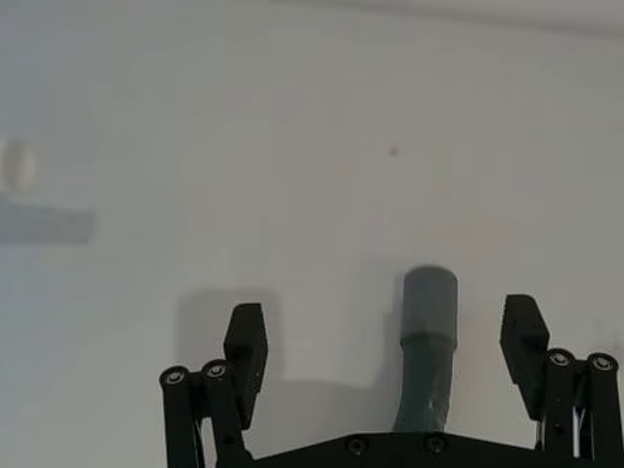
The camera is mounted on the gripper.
### What is the distance between the spot at pixel (78, 461) and the spot at pixel (328, 336), measured point to point?
A) 24 cm B) 47 cm C) 12 cm
C

### Let me know the depth of the spot at pixel (155, 176).
A) 34 cm B) 159 cm C) 16 cm D) 73 cm
A

### The spot at pixel (2, 447) — depth?
A) 26 cm B) 14 cm C) 7 cm D) 4 cm
A

